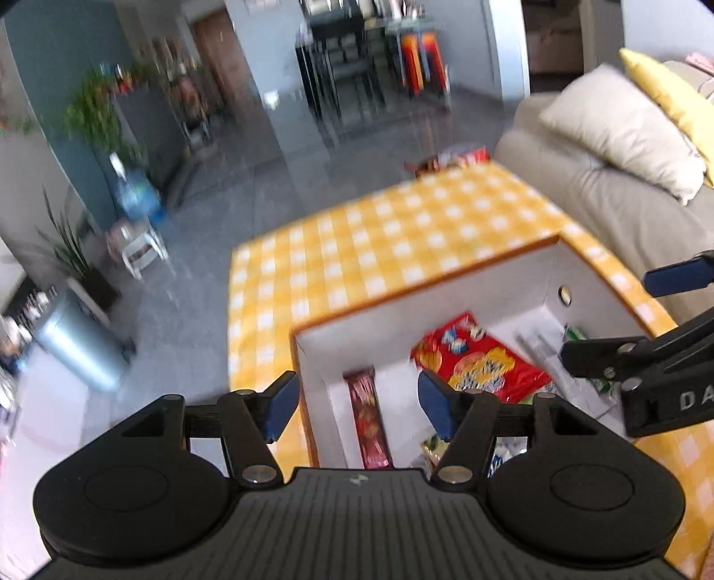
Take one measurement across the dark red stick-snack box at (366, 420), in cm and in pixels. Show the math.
True size ≈ 2.8 cm
Opposite edges: (354, 423), (381, 418)
Apparent size = sqrt((381 - 354)^2 + (423 - 418)^2) = 27 px
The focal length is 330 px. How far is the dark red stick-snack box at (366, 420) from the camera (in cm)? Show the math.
Distance = focal length * true size / apparent size = 330 * 2.8 / 27 = 34.2 cm
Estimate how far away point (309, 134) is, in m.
2.34
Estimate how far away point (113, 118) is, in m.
1.63
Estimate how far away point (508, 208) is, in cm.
51.9
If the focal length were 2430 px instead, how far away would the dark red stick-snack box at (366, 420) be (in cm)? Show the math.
Distance = focal length * true size / apparent size = 2430 * 2.8 / 27 = 252.0 cm
